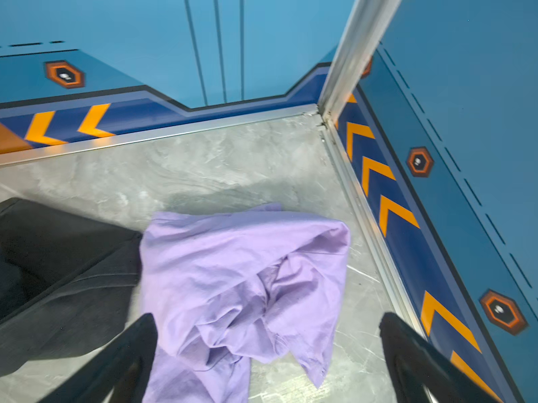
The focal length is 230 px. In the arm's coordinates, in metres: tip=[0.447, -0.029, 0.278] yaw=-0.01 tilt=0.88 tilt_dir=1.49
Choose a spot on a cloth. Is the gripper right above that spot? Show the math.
Cloth: pixel (243, 276)
Where the gripper would land: (251, 307)
Gap right in the picture: about -0.013 m
Gap up in the picture: about 0.035 m
Picture right, in the arm's axes = (cos(yaw), sin(yaw)) = (cos(-0.01), sin(-0.01)) = (1.000, -0.010)
Picture up, in the arm's axes = (-sin(yaw), cos(yaw)) = (0.010, 1.000)
Move = gap right * picture right + gap up * picture up = -0.013 * (1.000, -0.010) + 0.035 * (0.010, 1.000) = (-0.013, 0.035) m
Target = tip + move = (0.447, -0.029) + (-0.013, 0.035) = (0.434, 0.006) m
Length of the move = sqrt((-0.013)^2 + 0.035^2) = 0.037 m
Lined up (within 0.02 m)? 0.037 >= 0.02, so no
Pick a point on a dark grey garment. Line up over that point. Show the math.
Dark grey garment: pixel (75, 256)
Where the gripper would land: (251, 307)
Gap right in the picture: about -0.263 m
Gap up in the picture: about 0.065 m
Picture right, in the arm's axes = (cos(yaw), sin(yaw)) = (cos(-0.01), sin(-0.01)) = (1.000, -0.010)
Picture up, in the arm's axes = (-sin(yaw), cos(yaw)) = (0.010, 1.000)
Move = gap right * picture right + gap up * picture up = -0.263 * (1.000, -0.010) + 0.065 * (0.010, 1.000) = (-0.262, 0.068) m
Target = tip + move = (0.447, -0.029) + (-0.262, 0.068) = (0.185, 0.039) m
Length of the move = sqrt((-0.262)^2 + 0.068^2) = 0.271 m
Lined up already (within 0.02 m)? 0.271 >= 0.02, so no
